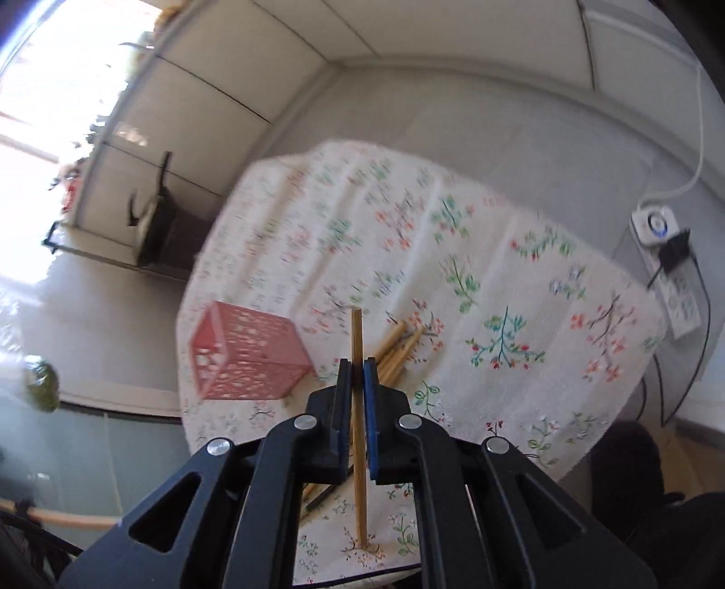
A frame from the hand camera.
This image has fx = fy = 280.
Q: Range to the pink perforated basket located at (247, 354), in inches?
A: About 8.8 in.
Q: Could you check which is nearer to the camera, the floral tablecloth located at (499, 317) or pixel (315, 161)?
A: The floral tablecloth located at (499, 317).
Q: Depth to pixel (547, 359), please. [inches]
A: About 5.9 in.
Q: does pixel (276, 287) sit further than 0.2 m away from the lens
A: Yes.
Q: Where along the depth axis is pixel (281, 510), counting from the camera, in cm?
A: About 4.1 cm.
